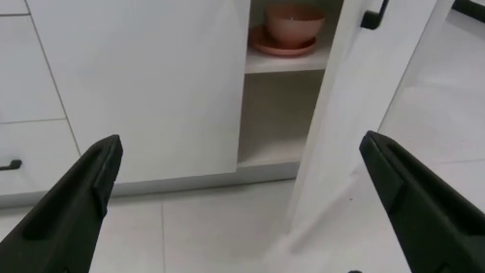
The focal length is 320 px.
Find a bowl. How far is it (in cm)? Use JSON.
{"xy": [294, 26], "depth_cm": 70.4}
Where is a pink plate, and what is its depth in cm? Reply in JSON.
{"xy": [259, 39], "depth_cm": 75.8}
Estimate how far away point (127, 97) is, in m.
0.667
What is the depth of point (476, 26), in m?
2.006
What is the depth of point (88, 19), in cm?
56.1
